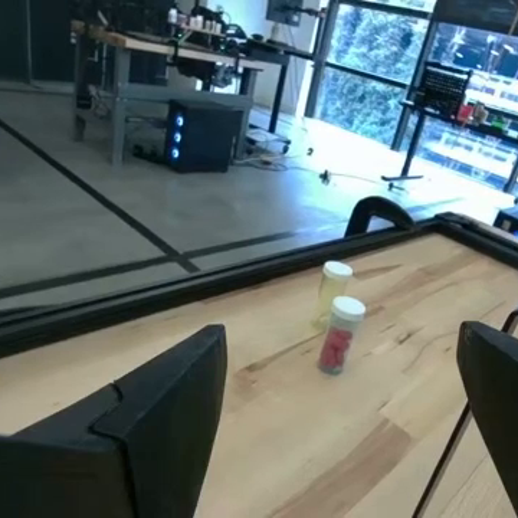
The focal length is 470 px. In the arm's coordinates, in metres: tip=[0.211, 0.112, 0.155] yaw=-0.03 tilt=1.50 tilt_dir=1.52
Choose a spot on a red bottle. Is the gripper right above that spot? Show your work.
Red bottle: pixel (337, 335)
Where the gripper would land: below the picture
Error right in the picture ≈ 0.054 m
Error up in the picture ≈ 0.226 m
Picture right, in the arm's axes = (cos(yaw), sin(yaw)) = (cos(-0.03), sin(-0.03)) = (1.000, -0.030)
Picture up, in the arm's axes = (-sin(yaw), cos(yaw)) = (0.030, 1.000)
Move = error right × picture right + error up × picture up = 0.054 × (1.000, -0.030) + 0.226 × (0.030, 1.000) = (0.061, 0.224) m
Target = tip + move = (0.211, 0.112) + (0.061, 0.224) = (0.272, 0.336) m
Distance to move = √(0.061² + 0.224²) = 0.232 m
Lined up (within 0.02 m)? 0.232 ≥ 0.02, so no
